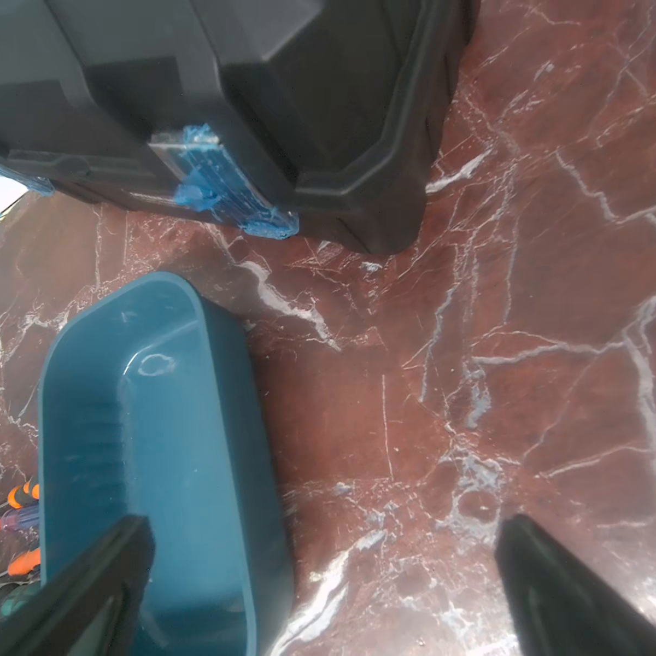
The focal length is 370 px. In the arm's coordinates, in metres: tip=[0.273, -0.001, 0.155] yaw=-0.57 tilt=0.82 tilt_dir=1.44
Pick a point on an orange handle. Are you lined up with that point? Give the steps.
Orange handle: pixel (22, 563)
Where the gripper would land if it went straight down: (423, 474)
Offset right in the image ~ -0.352 m
Offset up in the image ~ -0.085 m
Image right, in the arm's axes = (cos(yaw), sin(yaw)) = (cos(-0.57), sin(-0.57)) = (0.842, -0.540)
Image up, in the arm's axes = (-sin(yaw), cos(yaw)) = (0.540, 0.842)
Move = offset right * image right + offset up * image up = -0.352 * (0.842, -0.540) + (-0.085) * (0.540, 0.842) = (-0.342, 0.119) m
Goal = tip + move = (0.273, -0.001) + (-0.342, 0.119) = (-0.069, 0.118) m
Distance to move = sqrt((-0.342)**2 + 0.119**2) = 0.362 m
Lined up (within 0.02 m)? 0.362 >= 0.02, so no
